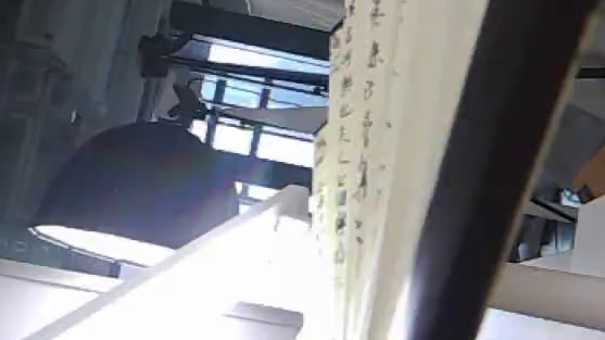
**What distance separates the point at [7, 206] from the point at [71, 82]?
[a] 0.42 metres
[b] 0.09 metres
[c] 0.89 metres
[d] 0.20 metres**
[c] 0.89 metres

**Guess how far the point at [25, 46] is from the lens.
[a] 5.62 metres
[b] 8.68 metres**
[a] 5.62 metres

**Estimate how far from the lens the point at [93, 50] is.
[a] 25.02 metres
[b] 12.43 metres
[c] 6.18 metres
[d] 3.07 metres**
[c] 6.18 metres

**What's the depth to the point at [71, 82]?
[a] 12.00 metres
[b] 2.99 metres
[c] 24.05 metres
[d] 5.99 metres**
[d] 5.99 metres

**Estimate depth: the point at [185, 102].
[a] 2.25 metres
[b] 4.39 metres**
[b] 4.39 metres

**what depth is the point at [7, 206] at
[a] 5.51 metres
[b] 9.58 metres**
[a] 5.51 metres

